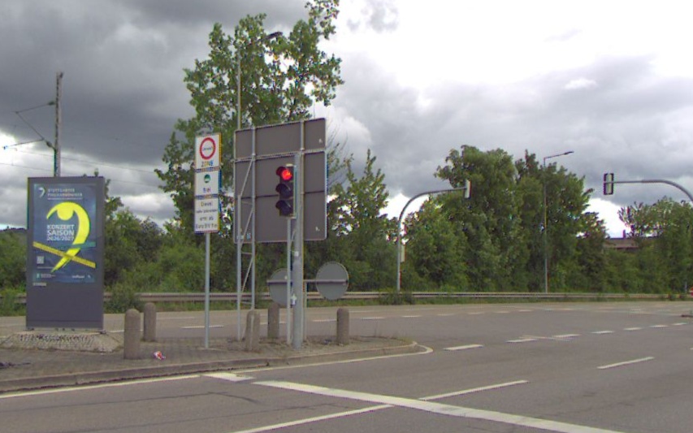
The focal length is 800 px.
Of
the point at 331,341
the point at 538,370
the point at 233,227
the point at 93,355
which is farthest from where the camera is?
the point at 233,227

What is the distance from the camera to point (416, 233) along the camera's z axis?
51605mm

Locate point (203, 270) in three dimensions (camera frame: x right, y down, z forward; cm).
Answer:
(-594, 215, 3267)

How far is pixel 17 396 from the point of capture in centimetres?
836

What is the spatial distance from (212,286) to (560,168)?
141 feet

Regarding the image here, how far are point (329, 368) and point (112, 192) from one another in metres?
21.1

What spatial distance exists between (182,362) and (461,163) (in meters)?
47.2

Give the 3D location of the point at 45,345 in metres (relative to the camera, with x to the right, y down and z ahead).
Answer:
(-4.81, 1.98, 12.11)

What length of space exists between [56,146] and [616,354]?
26.0 meters

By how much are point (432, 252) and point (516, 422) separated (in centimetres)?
4461

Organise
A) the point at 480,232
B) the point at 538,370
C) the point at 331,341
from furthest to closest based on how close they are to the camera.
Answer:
1. the point at 480,232
2. the point at 331,341
3. the point at 538,370

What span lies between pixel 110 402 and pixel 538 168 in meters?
60.4

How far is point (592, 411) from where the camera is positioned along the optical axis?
9.25 metres

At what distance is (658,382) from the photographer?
40.6 feet

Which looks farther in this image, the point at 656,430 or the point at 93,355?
the point at 93,355

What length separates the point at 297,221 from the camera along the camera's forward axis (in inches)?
640

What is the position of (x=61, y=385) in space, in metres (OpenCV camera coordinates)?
(-3.48, 1.98, 9.28)

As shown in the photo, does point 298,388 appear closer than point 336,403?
No

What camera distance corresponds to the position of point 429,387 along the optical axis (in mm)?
10387

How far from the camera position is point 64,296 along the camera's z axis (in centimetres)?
1356

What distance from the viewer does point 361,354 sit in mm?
14169

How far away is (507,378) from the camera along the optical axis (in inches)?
456

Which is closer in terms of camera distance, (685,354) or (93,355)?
(93,355)
